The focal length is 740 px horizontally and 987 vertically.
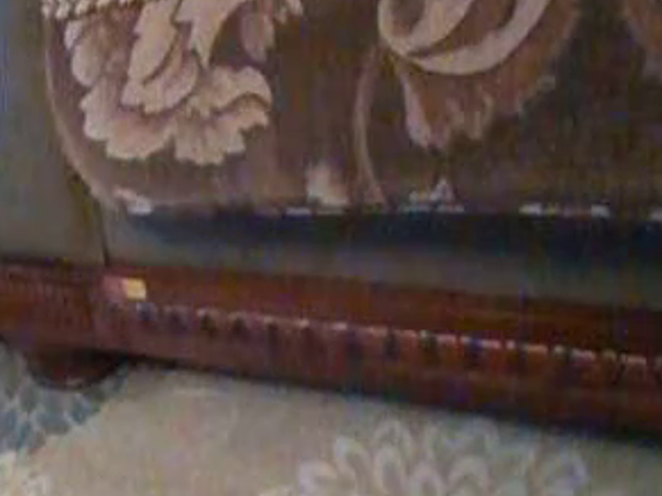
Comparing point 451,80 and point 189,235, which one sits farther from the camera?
point 189,235

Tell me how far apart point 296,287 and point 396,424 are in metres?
0.182

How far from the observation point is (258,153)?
613mm

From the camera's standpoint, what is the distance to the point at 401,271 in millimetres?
725

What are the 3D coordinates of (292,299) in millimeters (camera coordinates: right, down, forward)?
(-42, 40, 768)

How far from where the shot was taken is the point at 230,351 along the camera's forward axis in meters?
0.811

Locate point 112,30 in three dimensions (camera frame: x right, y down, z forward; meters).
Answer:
(-0.185, -0.136, 0.628)

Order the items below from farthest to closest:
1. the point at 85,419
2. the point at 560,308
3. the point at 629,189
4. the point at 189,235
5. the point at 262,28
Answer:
the point at 85,419 > the point at 189,235 > the point at 560,308 > the point at 262,28 > the point at 629,189

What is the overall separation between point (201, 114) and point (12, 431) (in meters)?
0.504

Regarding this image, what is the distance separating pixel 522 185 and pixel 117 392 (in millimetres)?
599

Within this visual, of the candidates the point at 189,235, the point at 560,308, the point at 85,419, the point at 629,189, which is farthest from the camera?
the point at 85,419

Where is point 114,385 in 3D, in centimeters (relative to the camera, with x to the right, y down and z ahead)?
(-29.1, 13.7, 96.1)

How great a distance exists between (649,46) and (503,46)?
0.286 feet

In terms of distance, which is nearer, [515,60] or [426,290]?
[515,60]

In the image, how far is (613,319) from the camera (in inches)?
26.58

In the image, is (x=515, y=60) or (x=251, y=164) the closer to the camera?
(x=515, y=60)

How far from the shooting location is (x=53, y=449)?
886mm

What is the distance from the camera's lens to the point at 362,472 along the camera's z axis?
2.630ft

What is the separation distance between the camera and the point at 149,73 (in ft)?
2.053

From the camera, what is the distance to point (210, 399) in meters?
0.918

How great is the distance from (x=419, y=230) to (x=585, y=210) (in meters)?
0.178

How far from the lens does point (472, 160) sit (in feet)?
1.840

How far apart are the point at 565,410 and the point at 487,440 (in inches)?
4.90
